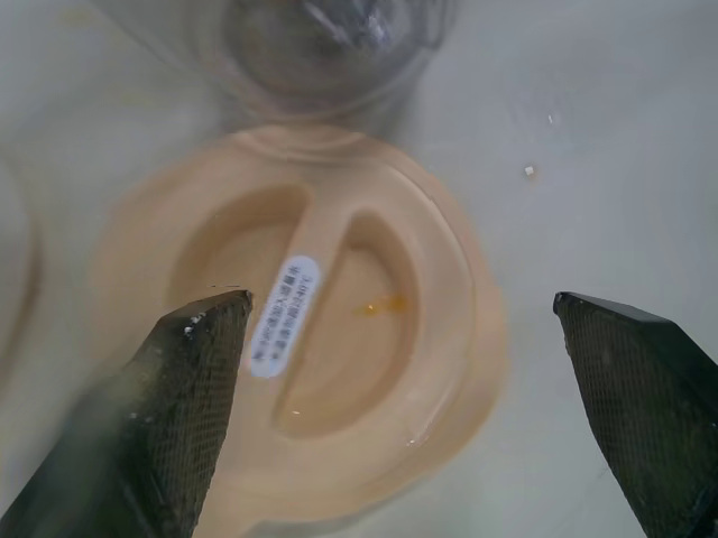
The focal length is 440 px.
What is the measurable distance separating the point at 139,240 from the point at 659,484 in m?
0.153

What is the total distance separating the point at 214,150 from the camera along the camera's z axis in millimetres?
158

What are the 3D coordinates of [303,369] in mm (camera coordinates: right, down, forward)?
(-18, 32, 145)

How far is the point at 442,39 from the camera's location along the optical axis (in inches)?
6.98

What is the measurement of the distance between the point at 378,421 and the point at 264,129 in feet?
0.356

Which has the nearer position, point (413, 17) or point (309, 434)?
point (309, 434)

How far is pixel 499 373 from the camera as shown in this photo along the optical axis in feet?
0.479

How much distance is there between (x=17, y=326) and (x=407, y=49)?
0.181 meters

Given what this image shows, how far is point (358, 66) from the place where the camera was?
0.175 metres

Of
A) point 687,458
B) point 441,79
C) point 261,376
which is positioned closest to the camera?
point 687,458

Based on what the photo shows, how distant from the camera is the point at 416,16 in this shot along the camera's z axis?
0.179 metres

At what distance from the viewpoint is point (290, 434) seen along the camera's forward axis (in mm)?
134

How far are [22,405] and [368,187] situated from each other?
144 millimetres

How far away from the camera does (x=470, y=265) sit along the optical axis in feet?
0.515

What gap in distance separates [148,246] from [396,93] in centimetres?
10.8

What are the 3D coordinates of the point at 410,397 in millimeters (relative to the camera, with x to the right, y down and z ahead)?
(17, 40, 140)

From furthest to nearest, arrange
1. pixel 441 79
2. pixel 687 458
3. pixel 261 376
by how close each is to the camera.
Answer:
1. pixel 441 79
2. pixel 261 376
3. pixel 687 458

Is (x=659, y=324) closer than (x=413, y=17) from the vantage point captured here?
Yes

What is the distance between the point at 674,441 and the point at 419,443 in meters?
0.086

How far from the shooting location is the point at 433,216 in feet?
0.519

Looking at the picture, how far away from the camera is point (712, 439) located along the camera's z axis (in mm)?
56

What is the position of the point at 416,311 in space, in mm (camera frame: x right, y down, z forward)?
(20, 14, 148)

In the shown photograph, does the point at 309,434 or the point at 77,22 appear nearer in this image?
the point at 309,434
